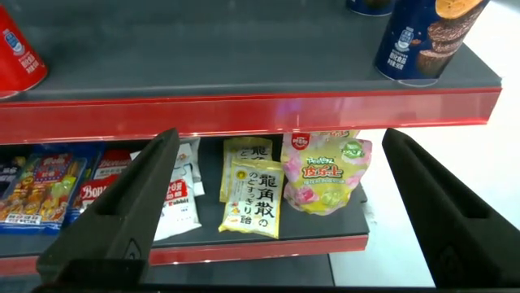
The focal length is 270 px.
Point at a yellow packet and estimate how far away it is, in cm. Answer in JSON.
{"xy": [252, 212], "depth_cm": 60.1}
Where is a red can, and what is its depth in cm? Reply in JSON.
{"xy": [22, 66], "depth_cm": 23.3}
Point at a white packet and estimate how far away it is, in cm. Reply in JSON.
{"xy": [179, 218], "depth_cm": 59.4}
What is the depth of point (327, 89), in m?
0.252
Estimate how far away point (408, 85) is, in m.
0.255
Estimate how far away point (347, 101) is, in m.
0.257
